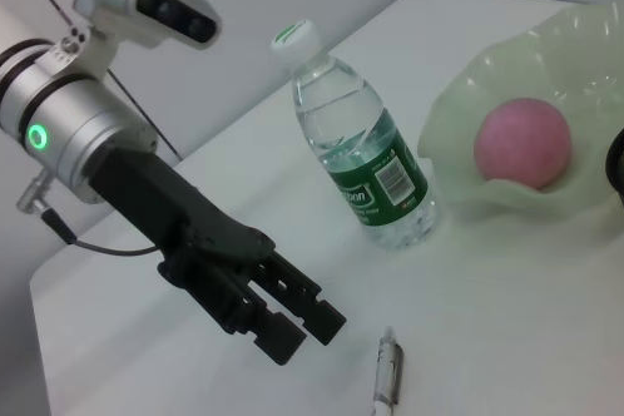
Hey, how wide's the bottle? Roughly 0.059 meters
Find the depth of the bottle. Roughly 0.514 meters
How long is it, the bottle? Roughly 0.179 meters
